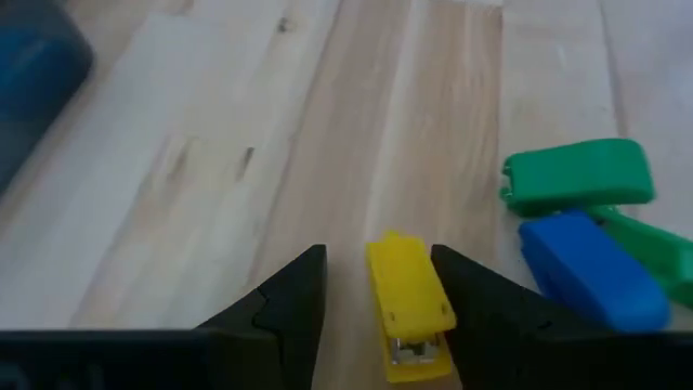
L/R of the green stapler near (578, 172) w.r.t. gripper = Right.
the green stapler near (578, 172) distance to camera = 103 millimetres.
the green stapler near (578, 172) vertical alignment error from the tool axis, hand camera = 27 millimetres up.
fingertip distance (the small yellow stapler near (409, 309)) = 27 millimetres.
